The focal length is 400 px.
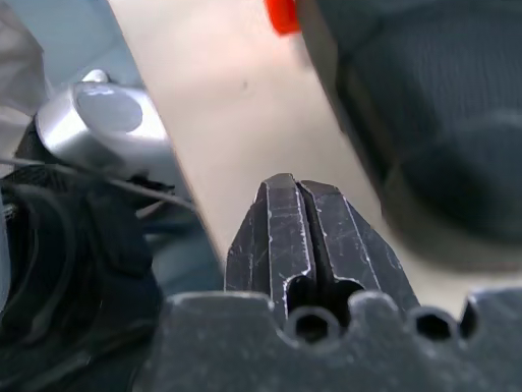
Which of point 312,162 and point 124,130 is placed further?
point 124,130

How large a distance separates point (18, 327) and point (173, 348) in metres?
0.265

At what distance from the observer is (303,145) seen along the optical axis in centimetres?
14.9

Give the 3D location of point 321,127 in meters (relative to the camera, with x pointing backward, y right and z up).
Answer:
(-0.151, 0.023, 0.026)

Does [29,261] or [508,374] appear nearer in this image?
[508,374]

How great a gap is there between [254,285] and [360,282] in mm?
17

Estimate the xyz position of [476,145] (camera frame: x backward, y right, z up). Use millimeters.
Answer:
(-118, 65, 15)

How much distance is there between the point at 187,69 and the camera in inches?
6.79

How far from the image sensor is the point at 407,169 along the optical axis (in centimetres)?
13.0

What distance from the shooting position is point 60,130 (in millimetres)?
363

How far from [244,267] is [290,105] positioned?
102 mm

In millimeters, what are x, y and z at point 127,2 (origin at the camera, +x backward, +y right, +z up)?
(-211, -72, 104)

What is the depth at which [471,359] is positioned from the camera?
0.045 meters

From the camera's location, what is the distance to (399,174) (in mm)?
132

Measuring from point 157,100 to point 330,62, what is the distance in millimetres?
79

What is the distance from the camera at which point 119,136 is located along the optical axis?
391 mm

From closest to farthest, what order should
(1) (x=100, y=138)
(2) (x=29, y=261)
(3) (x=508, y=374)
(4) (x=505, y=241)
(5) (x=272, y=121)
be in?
(3) (x=508, y=374)
(4) (x=505, y=241)
(5) (x=272, y=121)
(2) (x=29, y=261)
(1) (x=100, y=138)

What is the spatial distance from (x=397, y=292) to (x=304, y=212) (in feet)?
0.075

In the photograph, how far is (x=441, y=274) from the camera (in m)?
0.132

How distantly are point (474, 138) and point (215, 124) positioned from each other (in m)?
0.094

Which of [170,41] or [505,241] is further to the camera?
[170,41]

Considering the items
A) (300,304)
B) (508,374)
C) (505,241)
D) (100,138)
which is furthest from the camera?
(100,138)

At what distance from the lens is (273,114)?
0.156 metres
